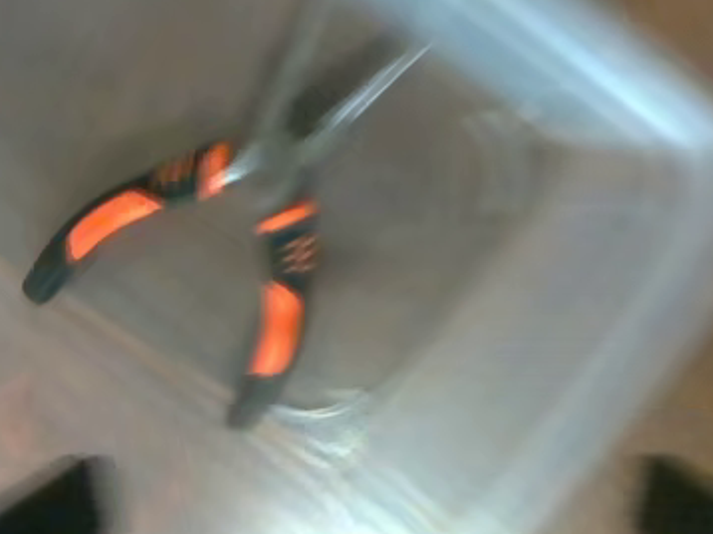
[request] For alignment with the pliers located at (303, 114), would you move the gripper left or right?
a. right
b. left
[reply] b. left
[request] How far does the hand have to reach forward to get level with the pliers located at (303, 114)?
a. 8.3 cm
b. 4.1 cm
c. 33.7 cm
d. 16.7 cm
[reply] d. 16.7 cm
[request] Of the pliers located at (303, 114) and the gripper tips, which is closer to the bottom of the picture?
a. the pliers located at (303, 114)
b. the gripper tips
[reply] b. the gripper tips
